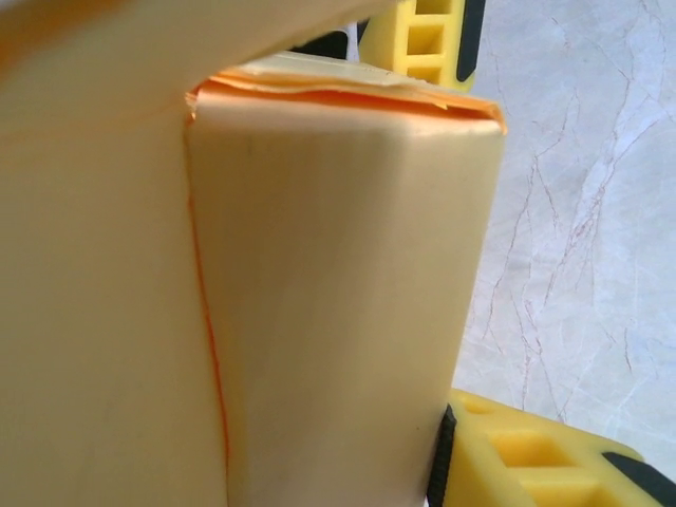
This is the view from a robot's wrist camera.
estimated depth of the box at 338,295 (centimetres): 5
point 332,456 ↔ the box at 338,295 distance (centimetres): 3
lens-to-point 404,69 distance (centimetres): 12
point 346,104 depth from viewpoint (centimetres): 5
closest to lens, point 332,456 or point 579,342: point 332,456
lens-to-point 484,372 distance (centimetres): 20
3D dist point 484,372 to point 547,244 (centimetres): 7
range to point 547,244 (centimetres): 21
